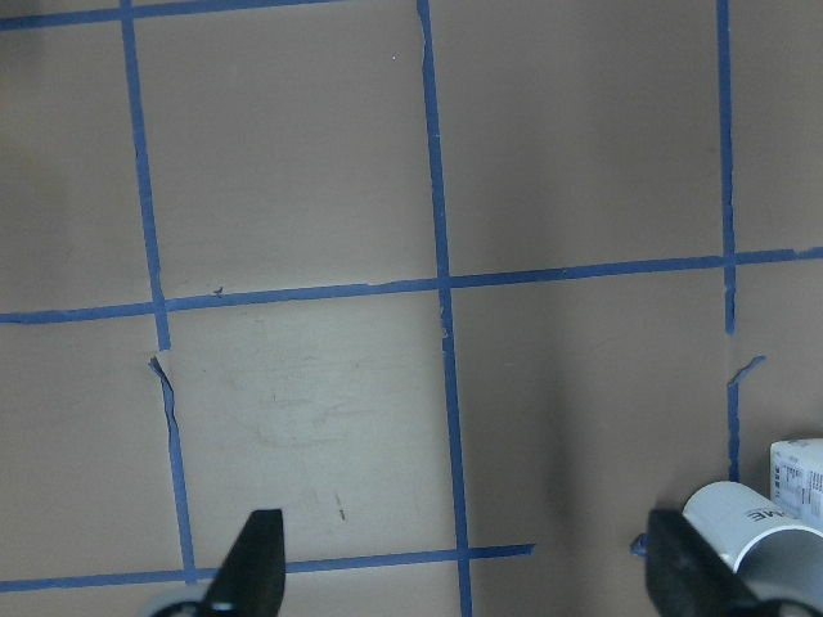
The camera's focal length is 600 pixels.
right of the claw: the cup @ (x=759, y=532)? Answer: Yep.
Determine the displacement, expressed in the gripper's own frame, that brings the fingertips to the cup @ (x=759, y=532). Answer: 235 millimeters to the right, 133 millimeters down, 259 millimeters forward.
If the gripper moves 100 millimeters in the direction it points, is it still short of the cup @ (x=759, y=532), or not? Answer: Yep.
